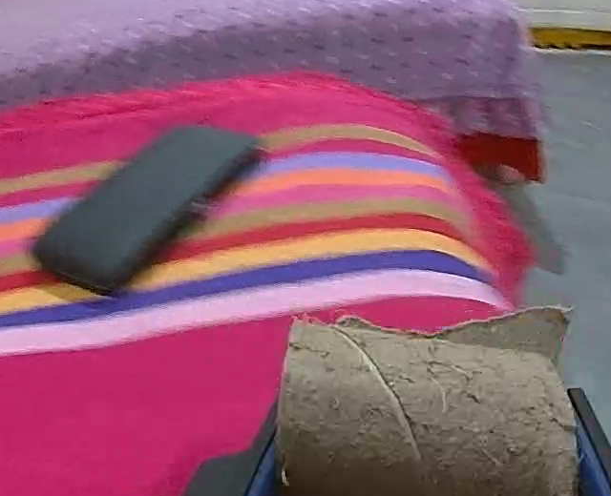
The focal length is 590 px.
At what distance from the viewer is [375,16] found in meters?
0.954

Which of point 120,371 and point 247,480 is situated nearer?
point 247,480

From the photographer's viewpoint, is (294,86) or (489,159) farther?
(489,159)

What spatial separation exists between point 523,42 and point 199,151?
0.805 m

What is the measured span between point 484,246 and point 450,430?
32.2 cm

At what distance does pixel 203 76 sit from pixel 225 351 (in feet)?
2.719

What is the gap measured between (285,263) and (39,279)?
14.4 cm

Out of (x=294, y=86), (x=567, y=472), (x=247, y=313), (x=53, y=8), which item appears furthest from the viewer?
(x=53, y=8)

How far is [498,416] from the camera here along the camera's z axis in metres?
0.096

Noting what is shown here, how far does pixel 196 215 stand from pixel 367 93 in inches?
8.56

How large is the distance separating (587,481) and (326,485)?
4.5 centimetres

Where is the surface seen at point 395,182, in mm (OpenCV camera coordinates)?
(55, -41, 361)

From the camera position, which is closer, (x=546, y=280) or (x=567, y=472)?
(x=567, y=472)

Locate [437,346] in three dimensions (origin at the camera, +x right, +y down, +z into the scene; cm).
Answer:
(2.5, 1.9, 11.1)

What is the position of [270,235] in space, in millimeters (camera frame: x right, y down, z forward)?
(-19, -7, 318)

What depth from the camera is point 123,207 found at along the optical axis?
333mm

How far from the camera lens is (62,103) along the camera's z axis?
0.481 m

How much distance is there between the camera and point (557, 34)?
2324 mm

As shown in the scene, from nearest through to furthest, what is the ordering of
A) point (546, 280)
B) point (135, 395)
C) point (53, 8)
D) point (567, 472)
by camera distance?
point (567, 472) < point (135, 395) < point (546, 280) < point (53, 8)

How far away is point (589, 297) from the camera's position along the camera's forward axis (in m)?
1.002

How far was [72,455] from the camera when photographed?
0.213 meters

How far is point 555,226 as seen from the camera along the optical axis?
1.204 m

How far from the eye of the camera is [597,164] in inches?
56.45
